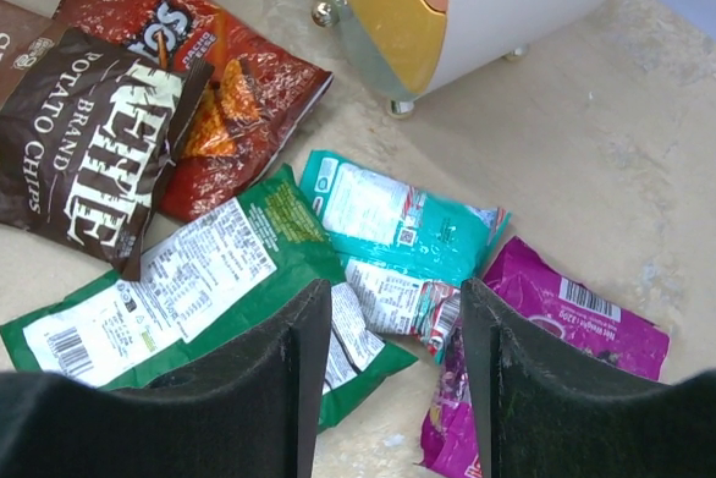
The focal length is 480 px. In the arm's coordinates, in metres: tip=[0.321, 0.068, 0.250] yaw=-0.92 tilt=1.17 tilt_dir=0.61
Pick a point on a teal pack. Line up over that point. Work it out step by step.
Teal pack: pixel (408, 242)
Where the gripper would land: (371, 331)
Gap right in the picture ≈ 0.026 m
Gap up in the picture ≈ 0.068 m
Picture right, in the arm's axes = (cos(yaw), sin(yaw)) = (cos(-0.92), sin(-0.92)) = (0.606, -0.796)
Picture up, in the arm's axes = (-sin(yaw), cos(yaw)) = (0.796, 0.606)
Move = gap right · picture right + gap up · picture up = 0.026 · (0.606, -0.796) + 0.068 · (0.796, 0.606) = (0.070, 0.021) m
Target = tip + move = (0.321, 0.068) + (0.070, 0.021) = (0.391, 0.089) m
Distance to move = √(0.070² + 0.021²) = 0.073 m
Lined up to begin with (within 0.02 m)? 0.073 ≥ 0.02, so no
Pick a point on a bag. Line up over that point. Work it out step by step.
Bag: pixel (95, 120)
Where the gripper would land: (371, 331)
Gap right in the picture ≈ -0.204 m
Gap up in the picture ≈ 0.149 m
Picture right, in the arm's axes = (cos(yaw), sin(yaw)) = (cos(-0.92), sin(-0.92)) = (0.606, -0.796)
Picture up, in the arm's axes = (-sin(yaw), cos(yaw)) = (0.796, 0.606)
Move = gap right · picture right + gap up · picture up = -0.204 · (0.606, -0.796) + 0.149 · (0.796, 0.606) = (-0.005, 0.253) m
Target = tip + move = (0.321, 0.068) + (-0.005, 0.253) = (0.316, 0.321) m
Distance to move = √((-0.005)² + 0.253²) = 0.253 m
Lined up to begin with (within 0.02 m)? 0.253 ≥ 0.02, so no
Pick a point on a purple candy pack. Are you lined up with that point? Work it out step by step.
Purple candy pack: pixel (557, 303)
Where the gripper would land: (371, 331)
Gap right in the picture ≈ 0.131 m
Gap up in the picture ≈ 0.021 m
Picture right, in the arm's axes = (cos(yaw), sin(yaw)) = (cos(-0.92), sin(-0.92)) = (0.606, -0.796)
Picture up, in the arm's axes = (-sin(yaw), cos(yaw)) = (0.796, 0.606)
Move = gap right · picture right + gap up · picture up = 0.131 · (0.606, -0.796) + 0.021 · (0.796, 0.606) = (0.096, -0.092) m
Target = tip + move = (0.321, 0.068) + (0.096, -0.092) = (0.417, -0.024) m
Distance to move = √(0.096² + (-0.092)²) = 0.133 m
Lined up (within 0.02 m)? 0.133 ≥ 0.02, so no
